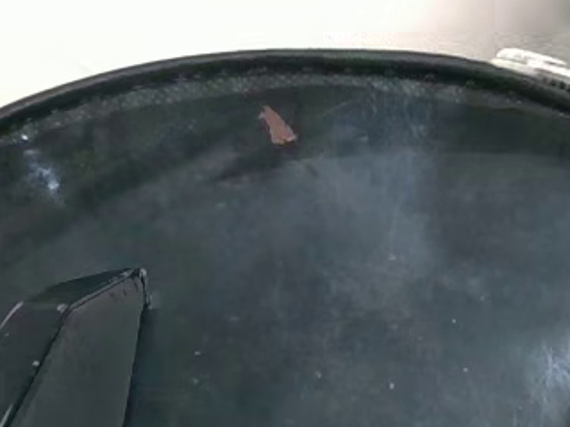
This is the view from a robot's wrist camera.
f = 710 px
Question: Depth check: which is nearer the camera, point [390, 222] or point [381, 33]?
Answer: point [390, 222]

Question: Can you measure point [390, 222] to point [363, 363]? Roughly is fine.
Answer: 0.02 meters

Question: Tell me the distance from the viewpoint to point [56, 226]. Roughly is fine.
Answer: 0.11 meters

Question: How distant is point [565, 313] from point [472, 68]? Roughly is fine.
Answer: 0.04 meters

